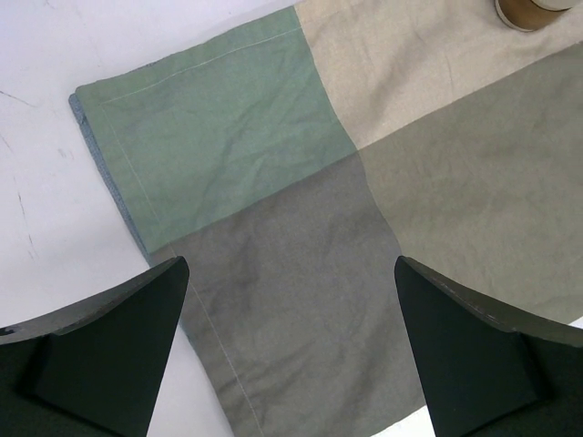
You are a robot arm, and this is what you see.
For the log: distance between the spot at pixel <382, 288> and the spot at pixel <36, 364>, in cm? Approx. 30.3 centimetres.
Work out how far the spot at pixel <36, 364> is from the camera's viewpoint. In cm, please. Approx. 6.3 centimetres.
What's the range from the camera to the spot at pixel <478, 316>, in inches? Approx. 3.3 inches.
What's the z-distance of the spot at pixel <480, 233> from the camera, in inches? Approx. 13.7 inches.
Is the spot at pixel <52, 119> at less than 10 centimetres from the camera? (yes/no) No.
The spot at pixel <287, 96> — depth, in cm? Approx. 33.3 centimetres.
